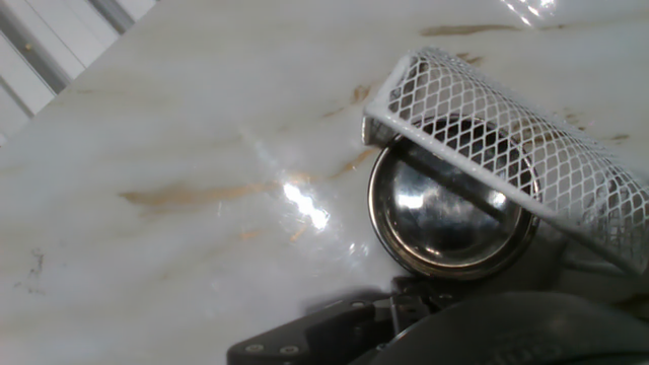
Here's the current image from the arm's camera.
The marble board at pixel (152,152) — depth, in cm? 23
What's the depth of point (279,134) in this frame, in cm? 23
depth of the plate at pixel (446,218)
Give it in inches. 9
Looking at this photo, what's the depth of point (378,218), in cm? 22
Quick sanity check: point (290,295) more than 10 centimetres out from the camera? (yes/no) Yes.
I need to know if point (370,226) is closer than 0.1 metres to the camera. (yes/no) No.
